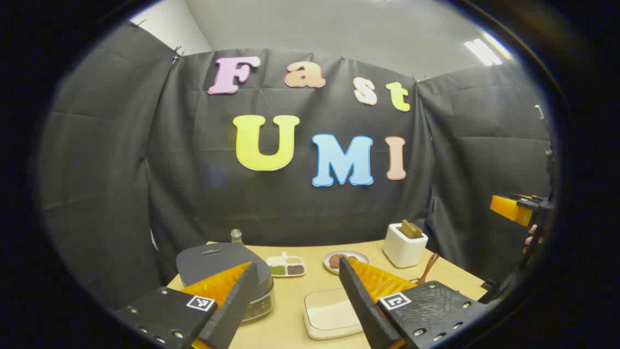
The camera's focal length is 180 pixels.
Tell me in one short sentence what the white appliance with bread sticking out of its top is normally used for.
It is normally used for toasting bread.
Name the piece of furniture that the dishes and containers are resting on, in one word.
Table
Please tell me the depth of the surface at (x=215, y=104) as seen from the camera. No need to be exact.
33 inches
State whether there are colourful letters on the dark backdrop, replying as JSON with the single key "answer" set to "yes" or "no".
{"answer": "yes"}
